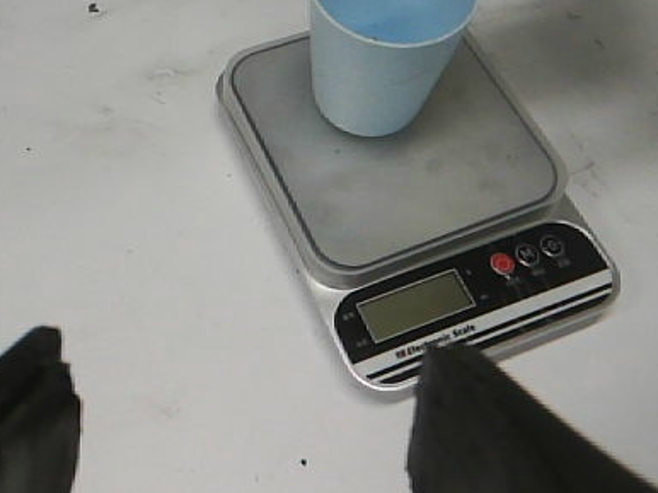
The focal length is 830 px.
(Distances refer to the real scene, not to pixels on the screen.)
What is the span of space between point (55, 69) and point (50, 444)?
411 mm

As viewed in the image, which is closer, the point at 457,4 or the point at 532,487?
the point at 532,487

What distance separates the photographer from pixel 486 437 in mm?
99

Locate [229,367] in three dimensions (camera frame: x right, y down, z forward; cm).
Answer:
(-4.8, 5.8, 40.1)

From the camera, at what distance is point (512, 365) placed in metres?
0.418

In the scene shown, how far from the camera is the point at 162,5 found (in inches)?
19.99

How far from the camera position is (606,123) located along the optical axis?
49.9 centimetres

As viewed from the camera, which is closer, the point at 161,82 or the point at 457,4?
the point at 457,4

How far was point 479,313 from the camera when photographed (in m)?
0.408

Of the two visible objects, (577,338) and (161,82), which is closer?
(577,338)

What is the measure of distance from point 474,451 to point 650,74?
1.551 feet

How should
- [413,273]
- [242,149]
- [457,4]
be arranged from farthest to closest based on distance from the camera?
[242,149]
[413,273]
[457,4]

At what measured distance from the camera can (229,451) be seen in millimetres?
382

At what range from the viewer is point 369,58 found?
1.183ft

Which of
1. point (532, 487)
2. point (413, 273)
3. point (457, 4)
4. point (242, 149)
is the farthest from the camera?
point (242, 149)

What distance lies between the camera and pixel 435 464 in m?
0.114

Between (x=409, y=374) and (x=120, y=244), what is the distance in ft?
0.526

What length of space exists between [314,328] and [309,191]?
0.067 m

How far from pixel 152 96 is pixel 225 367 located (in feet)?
0.558

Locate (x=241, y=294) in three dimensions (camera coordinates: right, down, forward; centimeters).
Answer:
(-4.4, 2.4, 42.0)

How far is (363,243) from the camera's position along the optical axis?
15.83 inches

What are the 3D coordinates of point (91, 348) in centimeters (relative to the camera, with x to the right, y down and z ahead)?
(-11.4, 4.9, 39.8)

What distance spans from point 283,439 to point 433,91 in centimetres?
19.7
